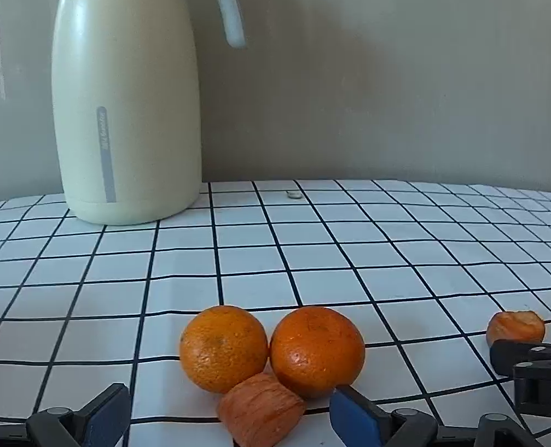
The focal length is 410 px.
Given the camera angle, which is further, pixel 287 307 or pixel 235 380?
pixel 287 307

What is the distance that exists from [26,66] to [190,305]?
0.353 metres

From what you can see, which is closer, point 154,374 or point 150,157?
point 154,374

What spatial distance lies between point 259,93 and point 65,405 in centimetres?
37.4

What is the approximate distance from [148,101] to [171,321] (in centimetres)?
17.9

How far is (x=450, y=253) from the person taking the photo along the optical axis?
1.060 feet

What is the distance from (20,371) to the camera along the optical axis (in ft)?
0.570

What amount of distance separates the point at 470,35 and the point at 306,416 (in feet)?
1.647

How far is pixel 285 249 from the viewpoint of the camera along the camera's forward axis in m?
0.312

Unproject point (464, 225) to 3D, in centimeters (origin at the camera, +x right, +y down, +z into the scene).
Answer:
(18.9, -0.4, 37.8)

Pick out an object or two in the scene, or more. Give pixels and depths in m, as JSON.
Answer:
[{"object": "carrot chunk", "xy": [261, 413], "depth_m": 0.140}, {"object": "tall cream thermos jug", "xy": [127, 80], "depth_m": 0.292}]

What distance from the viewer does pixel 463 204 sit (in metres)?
0.436

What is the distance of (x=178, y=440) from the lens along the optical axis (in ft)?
0.489

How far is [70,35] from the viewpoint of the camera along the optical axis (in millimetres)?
278

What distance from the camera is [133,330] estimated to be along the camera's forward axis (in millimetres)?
215

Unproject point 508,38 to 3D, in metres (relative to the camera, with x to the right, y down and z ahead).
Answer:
(0.322, -0.267, 0.457)

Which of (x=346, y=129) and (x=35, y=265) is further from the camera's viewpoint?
(x=346, y=129)

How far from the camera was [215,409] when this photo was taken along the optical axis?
6.59 inches
